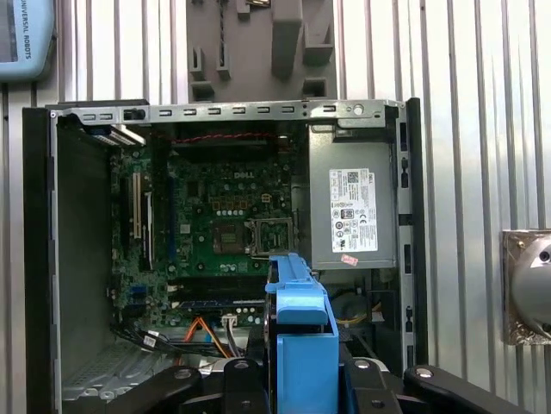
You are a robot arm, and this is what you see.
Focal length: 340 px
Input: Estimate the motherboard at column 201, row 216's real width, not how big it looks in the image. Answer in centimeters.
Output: 24.4
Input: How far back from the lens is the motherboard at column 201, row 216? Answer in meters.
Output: 0.458
